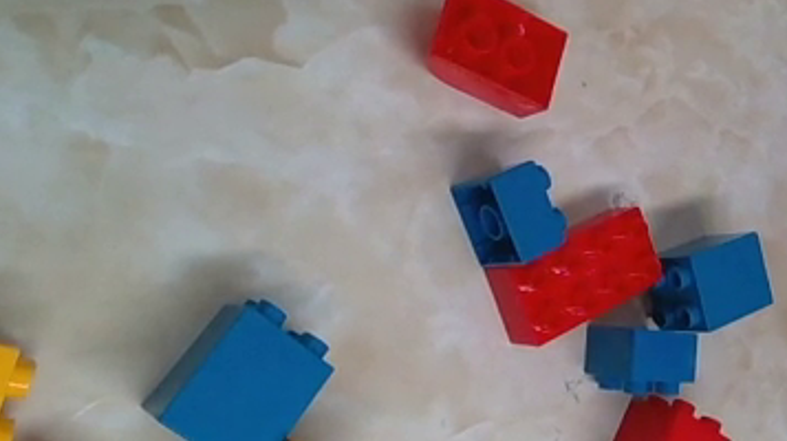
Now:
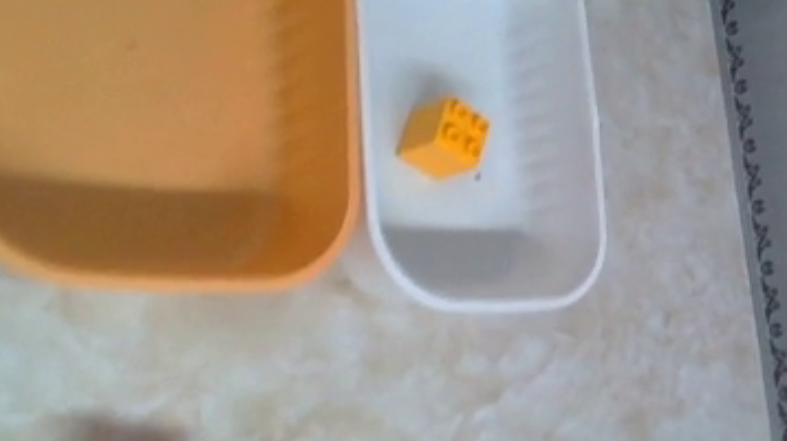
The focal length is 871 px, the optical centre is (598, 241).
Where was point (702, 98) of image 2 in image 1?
out of view
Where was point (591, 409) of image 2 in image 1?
out of view
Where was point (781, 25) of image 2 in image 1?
out of view
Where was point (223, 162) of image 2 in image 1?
out of view
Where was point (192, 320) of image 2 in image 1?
out of view
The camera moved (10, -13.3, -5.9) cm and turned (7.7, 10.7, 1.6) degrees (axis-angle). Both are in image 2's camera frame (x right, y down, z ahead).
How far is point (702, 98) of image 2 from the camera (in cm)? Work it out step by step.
Same point in image 1: out of view, so can't triangulate
Depth ≈ 73.7 cm
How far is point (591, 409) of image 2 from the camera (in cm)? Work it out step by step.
Same point in image 1: out of view, so can't triangulate
Depth ≈ 58.5 cm
